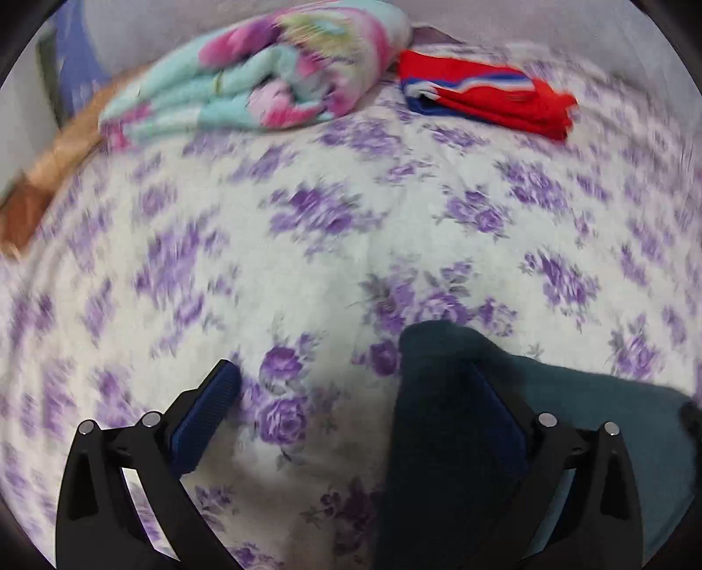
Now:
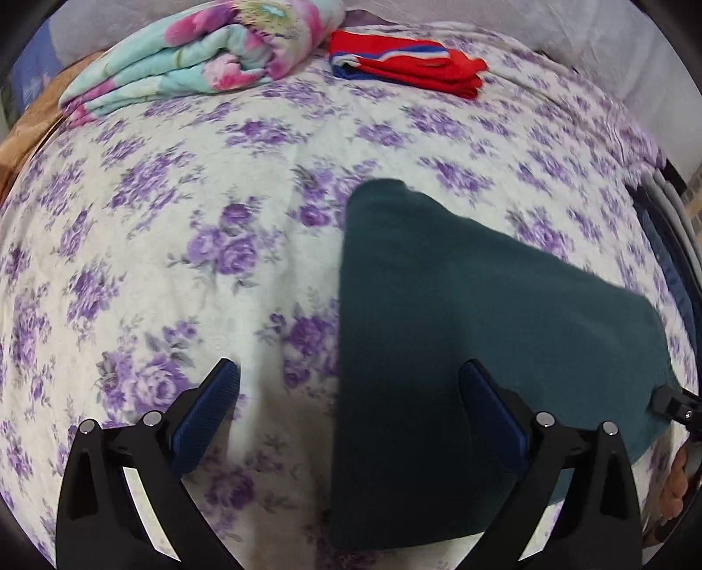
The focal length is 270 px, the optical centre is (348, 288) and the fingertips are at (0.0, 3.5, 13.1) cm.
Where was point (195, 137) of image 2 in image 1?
[233, 204]
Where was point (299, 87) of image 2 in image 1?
[369, 129]
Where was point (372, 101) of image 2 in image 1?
[459, 151]
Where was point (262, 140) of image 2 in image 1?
[320, 226]
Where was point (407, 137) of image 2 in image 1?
[507, 214]
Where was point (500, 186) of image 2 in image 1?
[605, 290]
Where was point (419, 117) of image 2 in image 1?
[516, 180]
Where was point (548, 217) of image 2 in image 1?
[646, 328]
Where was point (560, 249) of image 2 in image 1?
[649, 374]
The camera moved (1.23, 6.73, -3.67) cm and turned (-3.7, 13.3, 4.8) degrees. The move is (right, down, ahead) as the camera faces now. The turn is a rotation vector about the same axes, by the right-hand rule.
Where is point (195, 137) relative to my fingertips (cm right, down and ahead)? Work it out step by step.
Same point in image 1: (233, 204)
Lens distortion: too large to triangulate
Depth by eye: about 16.9 cm
Right of the camera: about -12.6 cm
Down from the camera: about -12.4 cm
Offset = (right, down, depth) - fingertips = (-12.6, -12.4, 16.9) - (0.0, 3.5, 13.1) = (-12.6, -15.9, 3.8) cm
Between the fingers? no
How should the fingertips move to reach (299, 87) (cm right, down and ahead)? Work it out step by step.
Same point in image 1: (369, 129)
Lens distortion: too large to triangulate
Depth by eye: about 22.3 cm
Right of the camera: about -5.2 cm
Down from the camera: about -21.2 cm
Offset = (right, down, depth) - fingertips = (-5.2, -21.2, 22.3) - (0.0, 3.5, 13.1) = (-5.2, -24.7, 9.2) cm
Between the fingers? no
